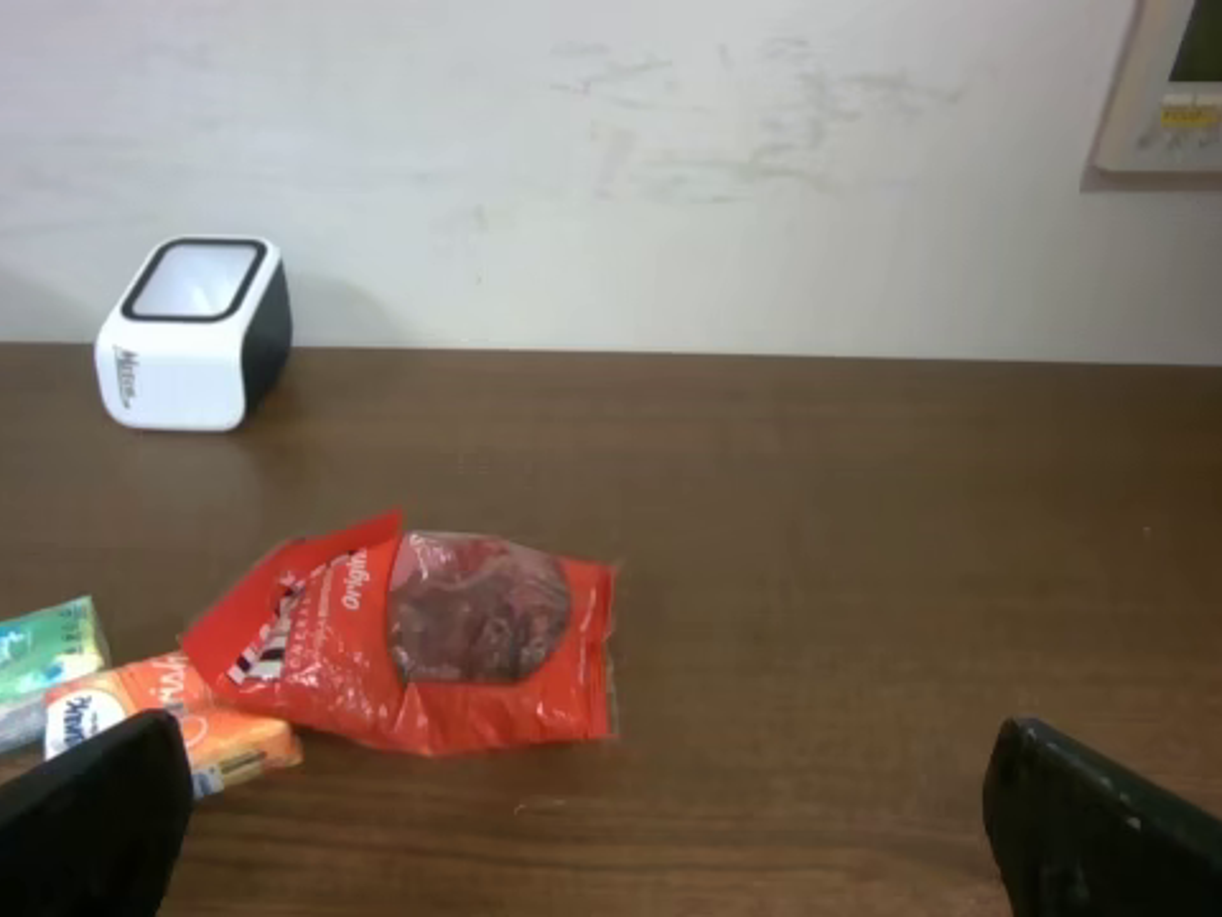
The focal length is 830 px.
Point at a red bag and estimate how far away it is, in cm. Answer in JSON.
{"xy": [413, 640], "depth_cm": 30.8}
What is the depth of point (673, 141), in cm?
55.6
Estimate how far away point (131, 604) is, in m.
0.372
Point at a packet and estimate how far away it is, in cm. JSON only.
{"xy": [238, 742], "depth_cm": 27.8}
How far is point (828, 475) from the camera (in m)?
0.479
